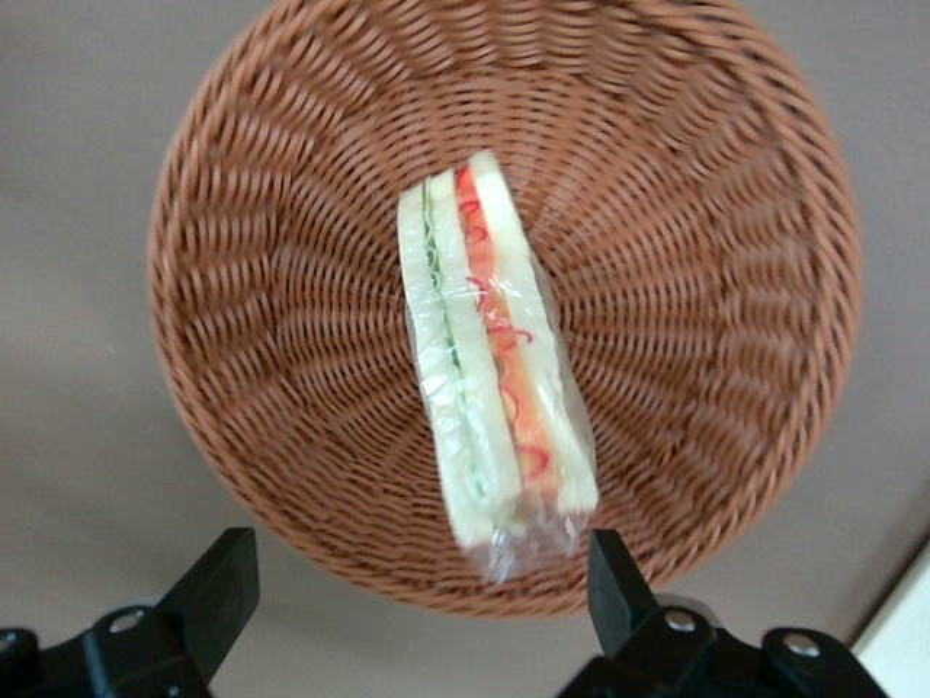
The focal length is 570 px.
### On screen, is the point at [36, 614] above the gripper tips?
No.

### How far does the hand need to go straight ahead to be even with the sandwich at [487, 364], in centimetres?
About 3.7 centimetres.

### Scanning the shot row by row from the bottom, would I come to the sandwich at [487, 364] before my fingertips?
No.

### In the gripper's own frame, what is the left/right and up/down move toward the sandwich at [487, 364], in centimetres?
Right by 1.9 centimetres and up by 4.4 centimetres.

